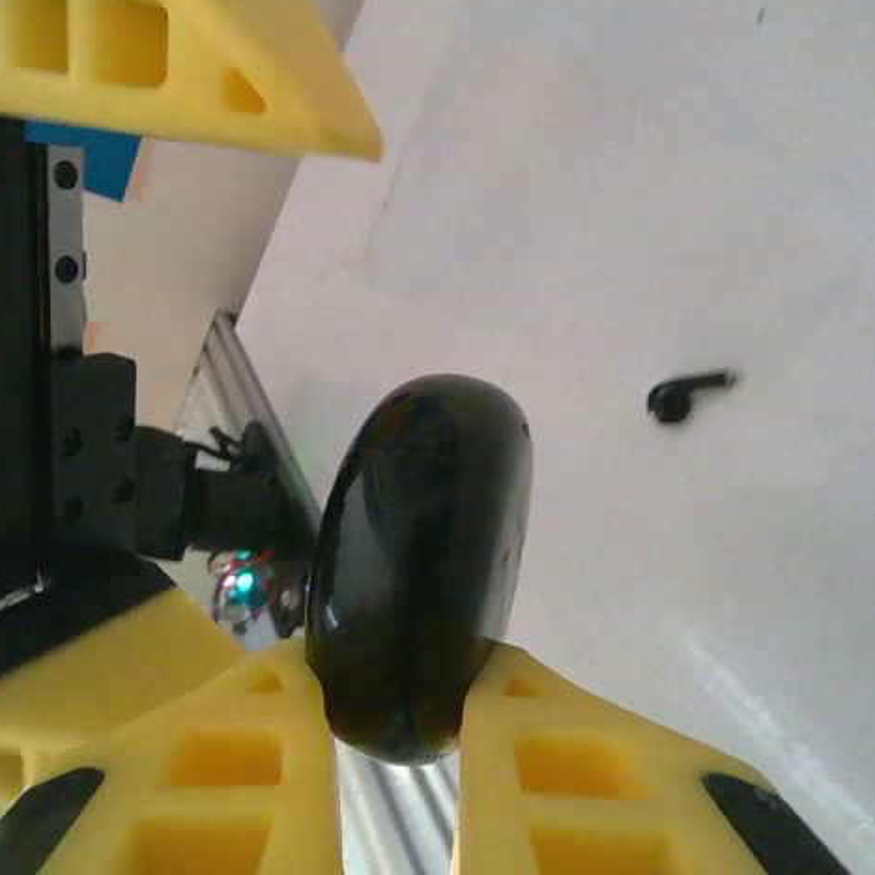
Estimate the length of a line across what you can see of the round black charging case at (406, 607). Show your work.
Real size ≈ 4.4 cm
Opposite edges: (376, 755), (455, 374)
Size in pixels = √((455 − 376)² + (755 − 374)²) = 389 px
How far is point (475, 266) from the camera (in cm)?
41.0
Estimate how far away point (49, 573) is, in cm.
16.4
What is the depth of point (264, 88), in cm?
9.1
